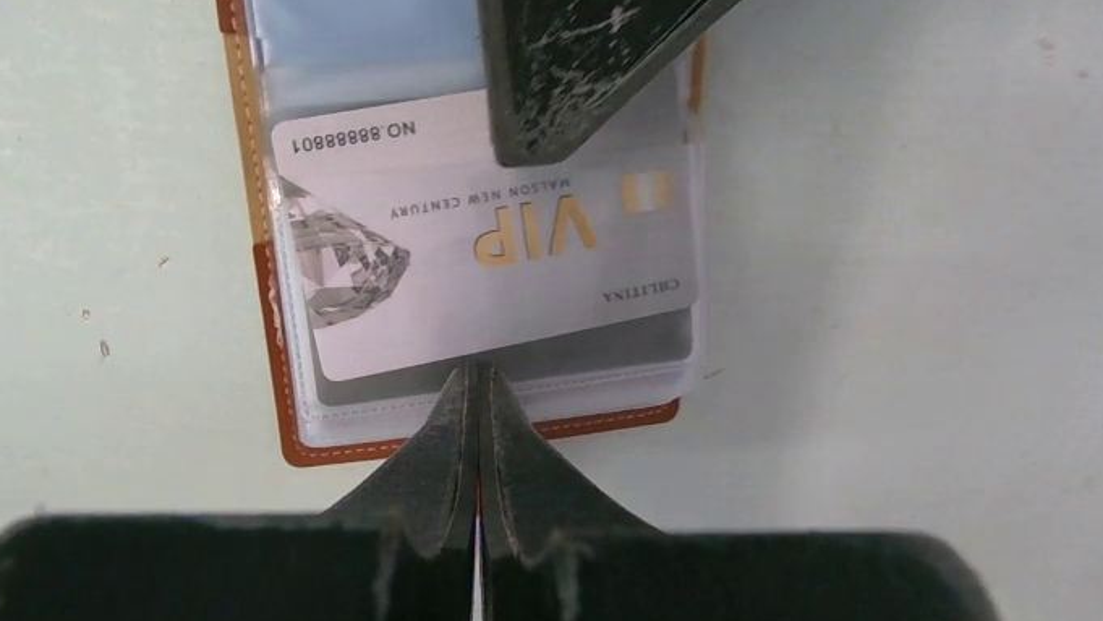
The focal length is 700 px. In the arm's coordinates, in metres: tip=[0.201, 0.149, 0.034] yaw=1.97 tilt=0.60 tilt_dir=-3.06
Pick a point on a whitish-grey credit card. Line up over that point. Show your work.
Whitish-grey credit card: pixel (489, 247)
Spot straight below the gripper: (457, 339)
Error right in the picture: about 0.004 m
Error up in the picture: about 0.028 m
Picture right, in the arm's axes = (cos(yaw), sin(yaw)) = (cos(1.97), sin(1.97)) = (-0.389, 0.921)
Picture up, in the arm's axes = (-sin(yaw), cos(yaw)) = (-0.921, -0.389)
Move = error right * picture right + error up * picture up = 0.004 * (-0.389, 0.921) + 0.028 * (-0.921, -0.389) = (-0.027, -0.007) m
Goal = tip + move = (0.201, 0.149) + (-0.027, -0.007) = (0.174, 0.142) m
Distance to move = sqrt((-0.027)^2 + (-0.007)^2) = 0.028 m
Lined up before moving (within 0.02 m)? 0.028 >= 0.02, so no
